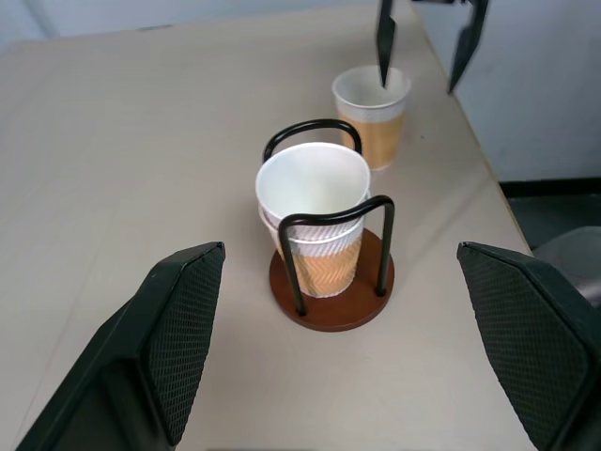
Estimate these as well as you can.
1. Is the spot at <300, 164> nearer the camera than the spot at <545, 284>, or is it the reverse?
spot at <545, 284>
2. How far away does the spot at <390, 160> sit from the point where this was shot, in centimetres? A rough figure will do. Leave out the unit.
38
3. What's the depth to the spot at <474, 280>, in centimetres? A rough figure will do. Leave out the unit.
10
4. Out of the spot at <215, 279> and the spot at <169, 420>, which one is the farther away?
spot at <215, 279>
